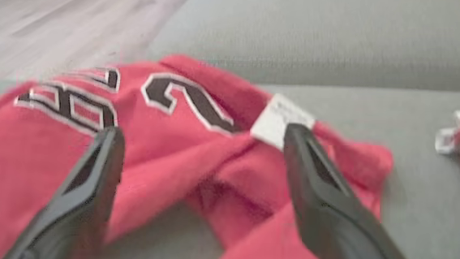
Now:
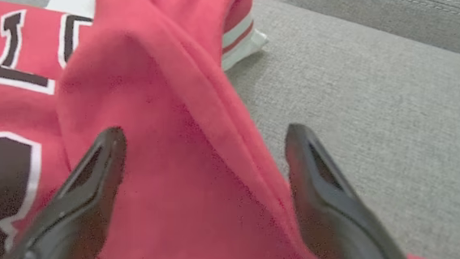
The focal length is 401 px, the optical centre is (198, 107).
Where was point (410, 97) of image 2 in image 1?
hidden
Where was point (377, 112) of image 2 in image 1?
hidden
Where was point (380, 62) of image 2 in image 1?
hidden
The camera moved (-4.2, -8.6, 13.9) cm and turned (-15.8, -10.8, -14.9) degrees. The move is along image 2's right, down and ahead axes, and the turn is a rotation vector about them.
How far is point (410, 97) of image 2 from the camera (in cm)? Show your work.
Same point in image 1: hidden, so can't triangulate
Estimated depth ~ 20.3 cm
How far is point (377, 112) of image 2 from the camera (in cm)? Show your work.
Same point in image 1: hidden, so can't triangulate
Estimated depth ~ 19.0 cm
